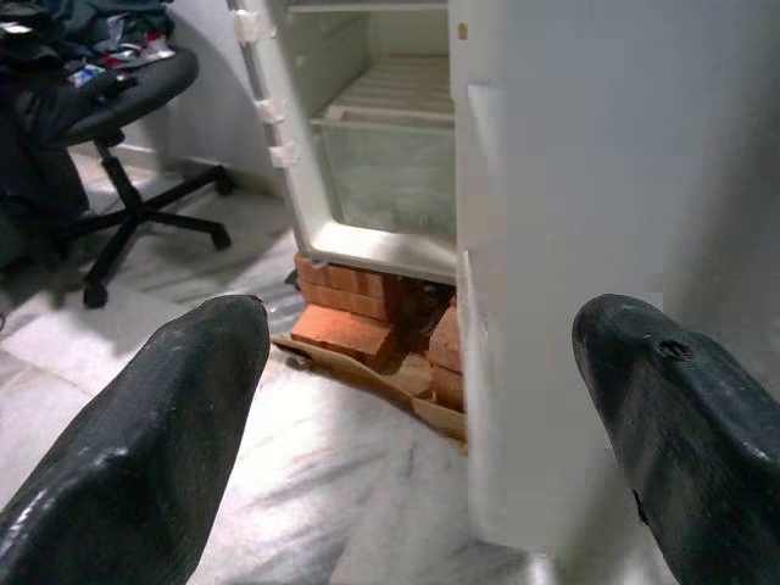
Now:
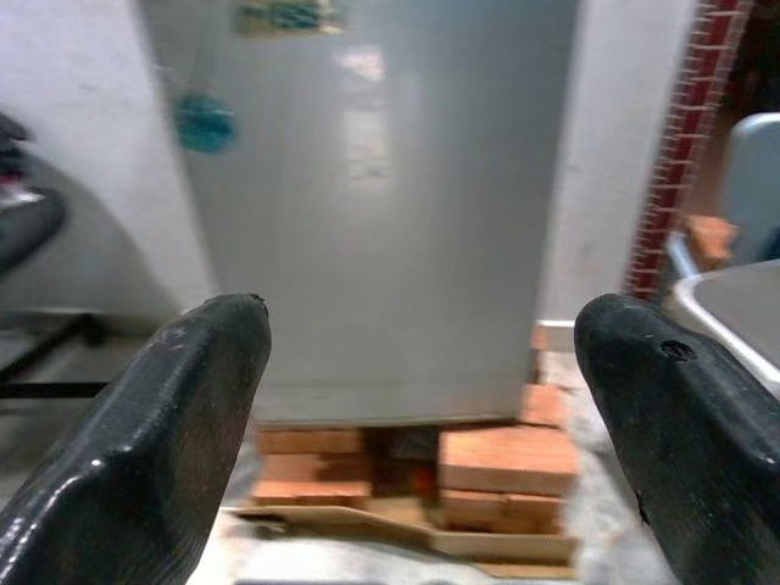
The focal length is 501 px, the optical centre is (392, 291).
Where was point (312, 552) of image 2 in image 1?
[323, 388]
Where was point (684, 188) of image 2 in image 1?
out of view
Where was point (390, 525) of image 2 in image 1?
[386, 384]
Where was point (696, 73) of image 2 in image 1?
out of view
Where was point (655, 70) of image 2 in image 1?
out of view
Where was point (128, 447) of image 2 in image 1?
on the gripper
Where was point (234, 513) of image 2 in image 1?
[274, 342]
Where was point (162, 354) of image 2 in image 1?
on the gripper
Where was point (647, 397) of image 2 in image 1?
on the gripper
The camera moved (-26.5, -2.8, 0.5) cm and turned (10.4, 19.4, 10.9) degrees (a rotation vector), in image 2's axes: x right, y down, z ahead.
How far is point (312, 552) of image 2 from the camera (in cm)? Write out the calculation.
In image 1: (323, 388)
Lens distortion: small
Without the rotation = (323, 388) rotated by (-10.4, -19.4, -10.9) degrees = (158, 536)
Disparity in x = 158 - 312 = -154 px
Pixels from centre = 158 - 392 = -234 px
Depth = (focal length * move right - pixels from centre * move ahead) / disparity = (501 * (-26.5) - (-234) * 0.5) / (-154) = (-13276.5 - (-117)) / (-154) = -13159.5 / (-154) = 85.5 cm
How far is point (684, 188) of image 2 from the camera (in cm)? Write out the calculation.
In image 1: out of view, so can't triangulate
Depth by eye: about 96.0 cm
